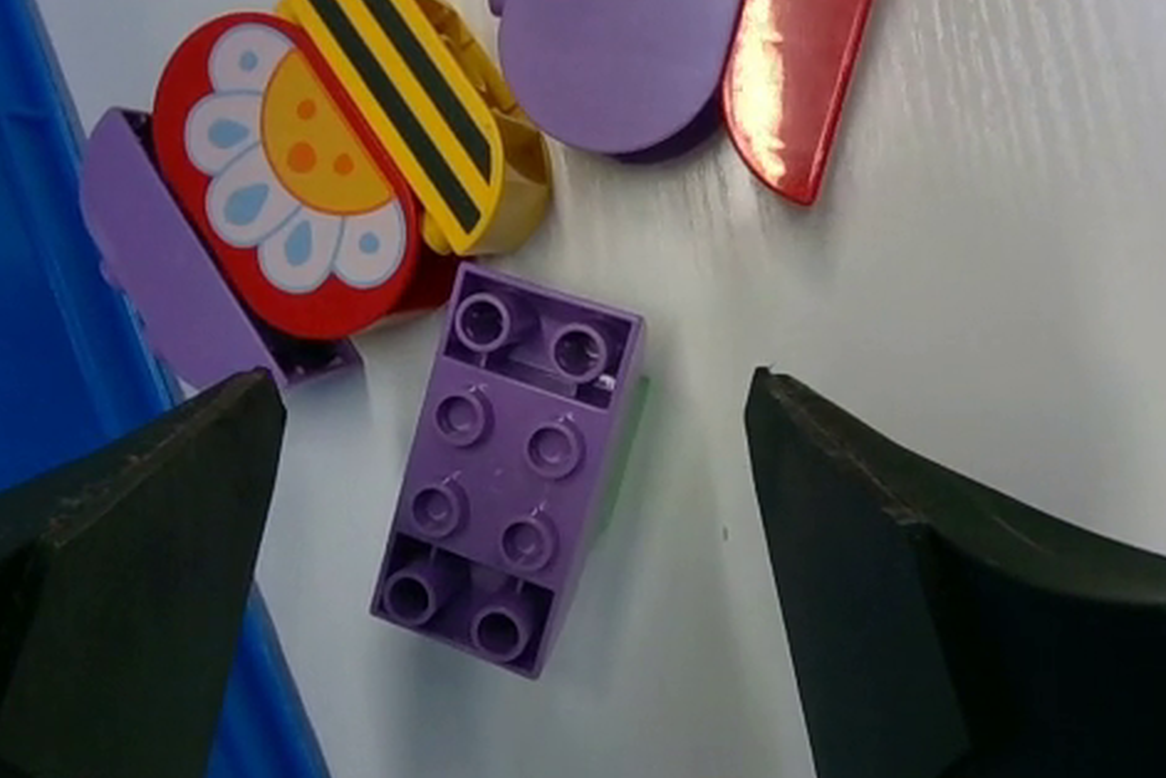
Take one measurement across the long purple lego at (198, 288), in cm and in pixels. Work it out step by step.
Real span ≈ 5.9 cm
Opposite edges: (85, 162), (287, 387)
Span in pixels = √((287 - 85)² + (387 - 162)²) = 302 px
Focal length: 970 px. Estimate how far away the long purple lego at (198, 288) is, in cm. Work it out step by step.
Depth = focal length × real span / span in pixels = 970 × 5.9 / 302 = 19.0 cm
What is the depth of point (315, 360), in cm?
18.9
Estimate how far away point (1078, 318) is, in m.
0.17
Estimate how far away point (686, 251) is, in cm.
18.6
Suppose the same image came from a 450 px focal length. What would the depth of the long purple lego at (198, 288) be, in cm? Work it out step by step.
Depth = focal length × real span / span in pixels = 450 × 5.9 / 302 = 8.8 cm
